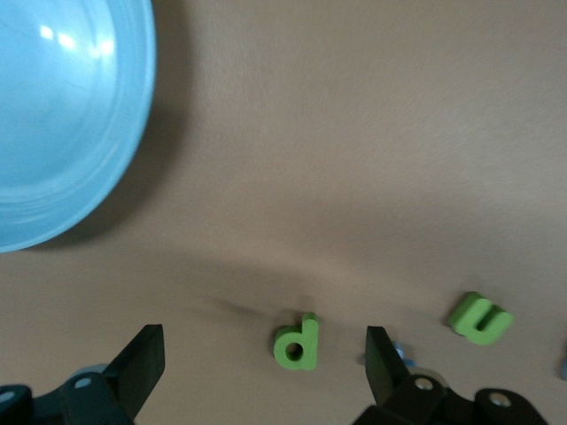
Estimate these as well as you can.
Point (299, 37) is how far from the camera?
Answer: Around 16.4 cm.
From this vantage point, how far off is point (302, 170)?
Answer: Around 17.7 cm.
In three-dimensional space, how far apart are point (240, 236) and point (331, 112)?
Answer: Around 8.0 cm.
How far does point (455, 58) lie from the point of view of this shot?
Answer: Around 16.3 cm.
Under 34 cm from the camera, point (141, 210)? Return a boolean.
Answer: True
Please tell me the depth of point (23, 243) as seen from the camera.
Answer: Around 16.1 cm.
